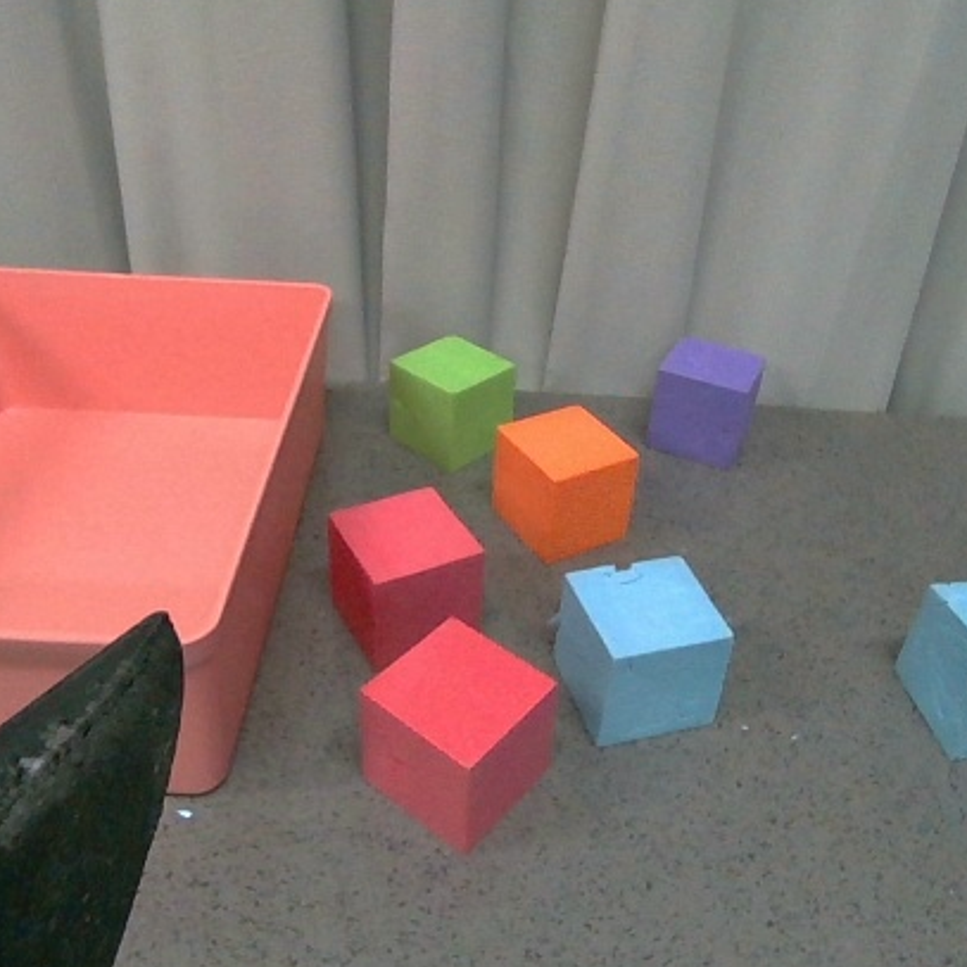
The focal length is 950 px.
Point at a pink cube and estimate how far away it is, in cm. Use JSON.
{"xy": [454, 723], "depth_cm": 37.7}
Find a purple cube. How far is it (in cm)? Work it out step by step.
Position in the image: (709, 381)
Opposite edges: (688, 456), (718, 346)
Apparent span = √((718 − 688)² + (456 − 346)²) = 114 px
Actual span ≈ 7.8 cm
Distance = focal length × actual span ÷ apparent span = 950 × 7.8 ÷ 114 = 65.0 cm
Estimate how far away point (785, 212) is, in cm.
65.0
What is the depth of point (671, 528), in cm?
59.2
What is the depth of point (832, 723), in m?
0.464
